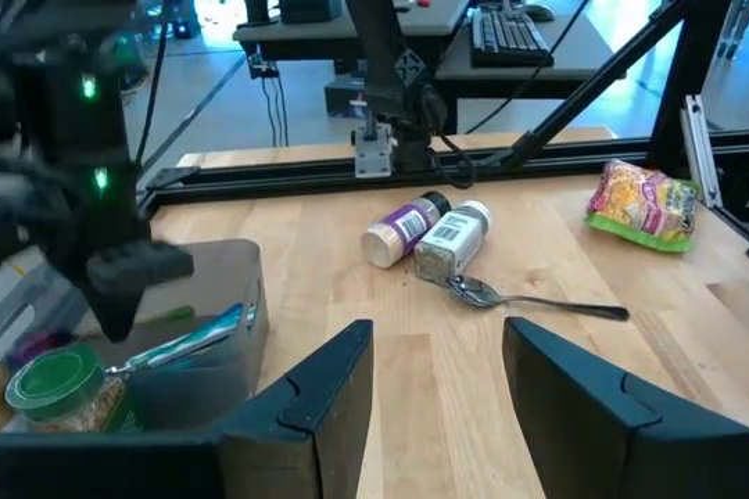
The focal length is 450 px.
true width of the small jar @ (450, 244)	2.0 inches
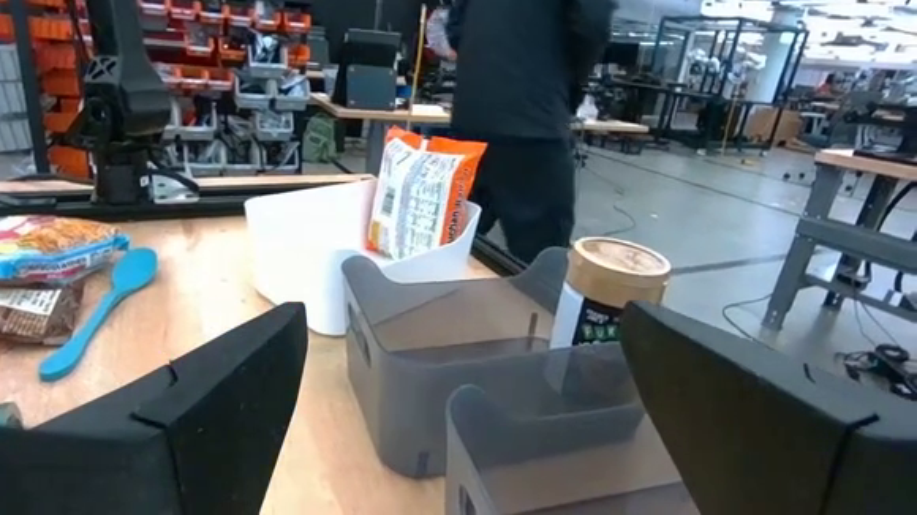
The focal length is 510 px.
true width of the brown lid	2.2 inches
